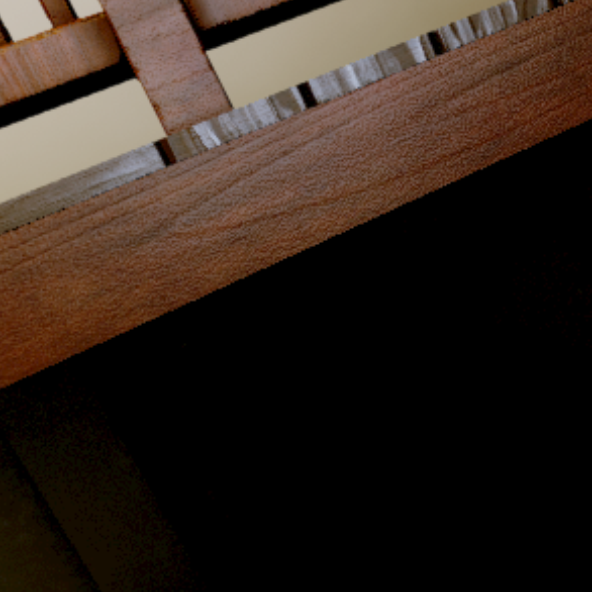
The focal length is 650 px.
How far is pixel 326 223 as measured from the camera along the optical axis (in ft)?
3.04

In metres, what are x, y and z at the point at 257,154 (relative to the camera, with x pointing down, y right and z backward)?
(-0.19, -0.04, -0.92)

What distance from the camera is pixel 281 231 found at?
0.93 m

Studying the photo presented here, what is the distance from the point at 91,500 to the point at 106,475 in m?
0.09

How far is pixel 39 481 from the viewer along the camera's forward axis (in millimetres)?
2379

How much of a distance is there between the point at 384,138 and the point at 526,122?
0.22 m

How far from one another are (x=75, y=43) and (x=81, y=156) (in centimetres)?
151

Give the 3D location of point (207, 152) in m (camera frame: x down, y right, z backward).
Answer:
(-0.19, -0.11, -0.92)

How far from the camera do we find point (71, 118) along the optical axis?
7.76 feet

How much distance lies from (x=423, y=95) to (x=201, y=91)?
305mm

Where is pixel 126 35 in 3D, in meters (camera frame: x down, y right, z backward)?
(-0.33, -0.20, -0.91)

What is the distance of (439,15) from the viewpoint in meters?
2.42

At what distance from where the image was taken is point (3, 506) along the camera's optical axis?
7.84 feet

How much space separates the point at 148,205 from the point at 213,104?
6.3 inches

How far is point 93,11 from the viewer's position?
7.73 ft

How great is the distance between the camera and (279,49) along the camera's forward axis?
2.39m

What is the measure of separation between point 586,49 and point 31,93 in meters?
0.78

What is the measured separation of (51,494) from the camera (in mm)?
2383
